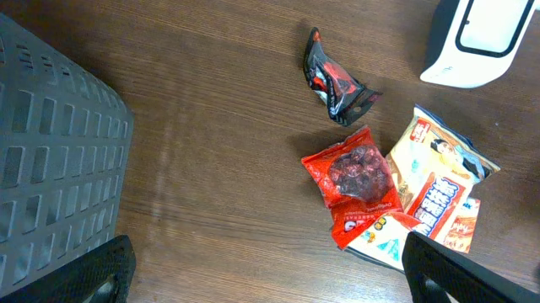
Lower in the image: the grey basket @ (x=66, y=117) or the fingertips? the fingertips
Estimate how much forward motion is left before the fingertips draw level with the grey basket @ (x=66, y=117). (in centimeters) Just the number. 13.8
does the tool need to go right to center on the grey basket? nope
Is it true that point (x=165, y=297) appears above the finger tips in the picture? nope
